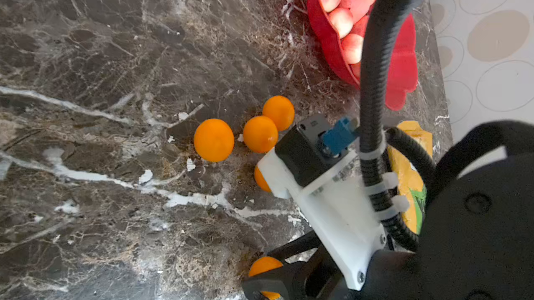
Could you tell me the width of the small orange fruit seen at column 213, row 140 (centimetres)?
approx. 3.3 cm
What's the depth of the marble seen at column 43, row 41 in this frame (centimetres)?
approx. 18.5 cm
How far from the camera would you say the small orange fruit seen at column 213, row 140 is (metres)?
approx. 0.220 m
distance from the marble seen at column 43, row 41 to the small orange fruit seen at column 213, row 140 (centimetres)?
approx. 13.0 cm
